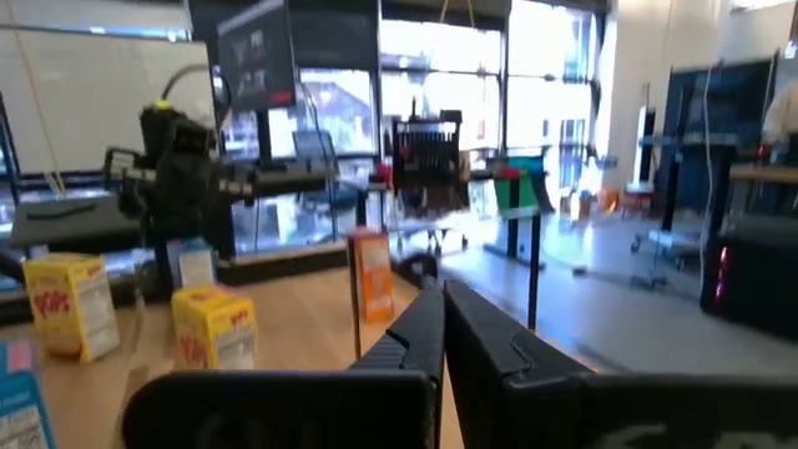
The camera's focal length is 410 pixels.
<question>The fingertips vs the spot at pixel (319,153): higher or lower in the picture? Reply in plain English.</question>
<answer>The fingertips are lower in the picture.</answer>
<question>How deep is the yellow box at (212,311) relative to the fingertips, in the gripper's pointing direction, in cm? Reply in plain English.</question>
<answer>Roughly 19 centimetres.</answer>
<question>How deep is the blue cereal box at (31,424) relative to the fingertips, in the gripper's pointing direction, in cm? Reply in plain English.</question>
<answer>Roughly 10 centimetres.</answer>
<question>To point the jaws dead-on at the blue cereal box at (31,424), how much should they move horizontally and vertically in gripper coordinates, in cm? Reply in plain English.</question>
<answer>Move 25 centimetres left and 15 centimetres down.</answer>
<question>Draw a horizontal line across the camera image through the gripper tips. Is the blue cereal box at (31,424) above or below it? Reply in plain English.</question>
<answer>The blue cereal box at (31,424) appears below the gripper tips in the camera image.</answer>
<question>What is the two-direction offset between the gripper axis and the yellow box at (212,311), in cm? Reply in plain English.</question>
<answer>Move 17 centimetres left and 13 centimetres down.</answer>
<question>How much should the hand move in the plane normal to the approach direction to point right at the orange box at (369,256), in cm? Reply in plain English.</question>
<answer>Move the gripper 6 centimetres left and 18 centimetres down.</answer>
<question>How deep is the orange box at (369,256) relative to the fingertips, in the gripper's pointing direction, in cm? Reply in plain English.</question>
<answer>Roughly 41 centimetres.</answer>
